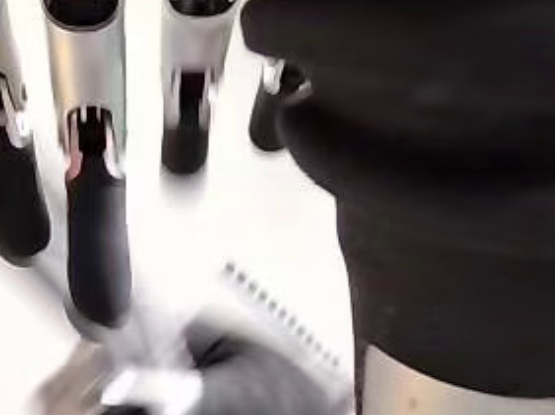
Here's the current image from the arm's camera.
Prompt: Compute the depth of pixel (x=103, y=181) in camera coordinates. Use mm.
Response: 140 mm

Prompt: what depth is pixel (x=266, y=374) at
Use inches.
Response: 7.5 in

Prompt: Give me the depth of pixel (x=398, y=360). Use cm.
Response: 9.9 cm

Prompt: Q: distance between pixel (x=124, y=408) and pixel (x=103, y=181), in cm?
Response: 6.7 cm

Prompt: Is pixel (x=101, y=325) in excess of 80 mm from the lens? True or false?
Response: True

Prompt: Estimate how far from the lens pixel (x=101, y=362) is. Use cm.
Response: 16.6 cm

